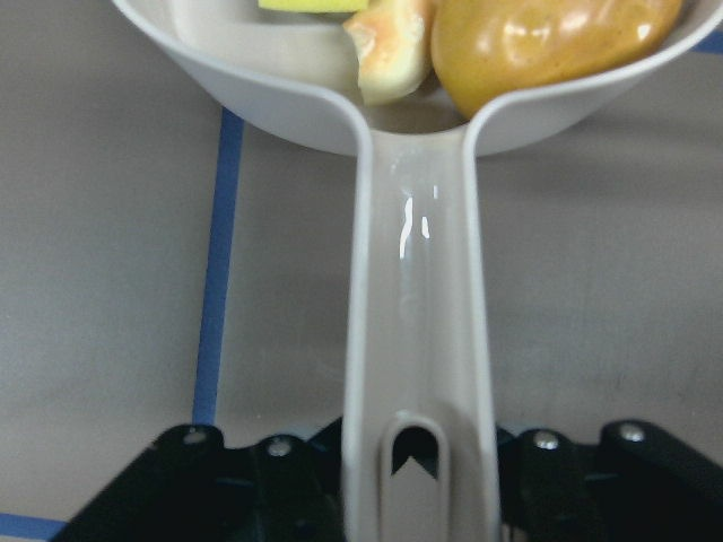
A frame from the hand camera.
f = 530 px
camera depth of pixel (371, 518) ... 115 millimeters
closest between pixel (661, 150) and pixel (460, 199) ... Pixel (460, 199)
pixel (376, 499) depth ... 119 millimeters
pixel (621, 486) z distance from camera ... 104 millimeters
